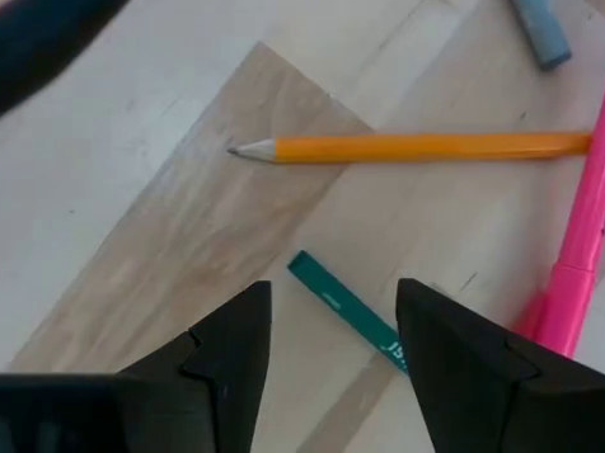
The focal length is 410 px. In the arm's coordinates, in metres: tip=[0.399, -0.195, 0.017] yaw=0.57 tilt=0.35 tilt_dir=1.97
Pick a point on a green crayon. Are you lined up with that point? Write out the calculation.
Green crayon: at (347, 315)
Where the gripper would land: (328, 291)
Error right in the picture: about 0.005 m
Error up in the picture: about -0.008 m
Picture right, in the arm's axes = (cos(yaw), sin(yaw)) = (cos(0.57), sin(0.57)) = (0.842, 0.540)
Picture up, in the arm's axes = (-sin(yaw), cos(yaw)) = (-0.540, 0.842)
Move = error right * picture right + error up * picture up = 0.005 * (0.842, 0.540) + (-0.008) * (-0.540, 0.842) = (0.009, -0.004) m
Goal = tip + move = (0.399, -0.195) + (0.009, -0.004) = (0.408, -0.199) m
Length of the move = sqrt(0.009^2 + (-0.004)^2) = 0.010 m
Lined up (within 0.02 m)? 0.010 < 0.02, so yes
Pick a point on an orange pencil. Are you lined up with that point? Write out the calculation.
Orange pencil: at (449, 147)
Where the gripper would land: (328, 291)
Error right in the picture: about 0.037 m
Error up in the picture: about 0.043 m
Picture right, in the arm's axes = (cos(yaw), sin(yaw)) = (cos(0.57), sin(0.57)) = (0.842, 0.540)
Picture up, in the arm's axes = (-sin(yaw), cos(yaw)) = (-0.540, 0.842)
Move = error right * picture right + error up * picture up = 0.037 * (0.842, 0.540) + 0.043 * (-0.540, 0.842) = (0.008, 0.056) m
Goal = tip + move = (0.399, -0.195) + (0.008, 0.056) = (0.407, -0.139) m
Length of the move = sqrt(0.008^2 + 0.056^2) = 0.057 m
Lined up (within 0.02 m)? 0.057 >= 0.02, so no
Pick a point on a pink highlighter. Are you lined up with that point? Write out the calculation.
Pink highlighter: at (595, 187)
Where the gripper would land: (328, 291)
Error right in the picture: about 0.075 m
Error up in the picture: about 0.030 m
Picture right, in the arm's axes = (cos(yaw), sin(yaw)) = (cos(0.57), sin(0.57)) = (0.842, 0.540)
Picture up, in the arm's axes = (-sin(yaw), cos(yaw)) = (-0.540, 0.842)
Move = error right * picture right + error up * picture up = 0.075 * (0.842, 0.540) + 0.030 * (-0.540, 0.842) = (0.047, 0.066) m
Goal = tip + move = (0.399, -0.195) + (0.047, 0.066) = (0.446, -0.129) m
Length of the move = sqrt(0.047^2 + 0.066^2) = 0.081 m
Lined up (within 0.02 m)? 0.081 >= 0.02, so no
